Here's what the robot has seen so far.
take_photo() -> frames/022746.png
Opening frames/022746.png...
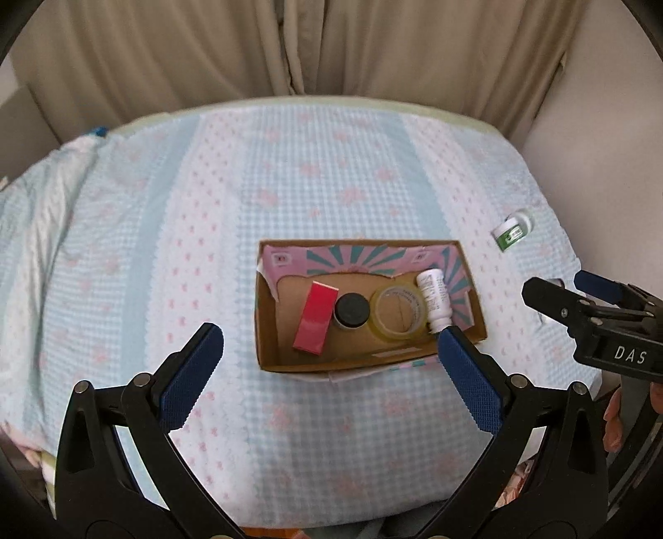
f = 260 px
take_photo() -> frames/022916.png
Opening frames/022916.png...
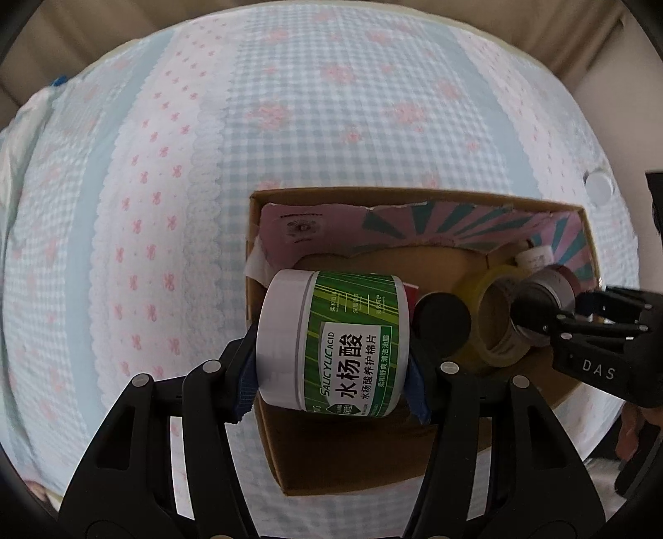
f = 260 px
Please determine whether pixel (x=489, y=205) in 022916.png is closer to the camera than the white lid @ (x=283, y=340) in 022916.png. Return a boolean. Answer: False
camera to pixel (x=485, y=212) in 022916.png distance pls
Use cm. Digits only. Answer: 15.6
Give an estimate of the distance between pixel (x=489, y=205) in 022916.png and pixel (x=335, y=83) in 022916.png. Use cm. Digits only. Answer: 22.2
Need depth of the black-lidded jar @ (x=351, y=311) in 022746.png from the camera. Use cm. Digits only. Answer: 36.2
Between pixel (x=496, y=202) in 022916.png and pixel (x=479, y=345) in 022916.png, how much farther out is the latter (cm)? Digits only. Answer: 2.8
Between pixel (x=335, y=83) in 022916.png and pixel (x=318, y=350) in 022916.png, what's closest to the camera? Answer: pixel (x=318, y=350) in 022916.png
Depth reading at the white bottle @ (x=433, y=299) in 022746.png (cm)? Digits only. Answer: 38.8
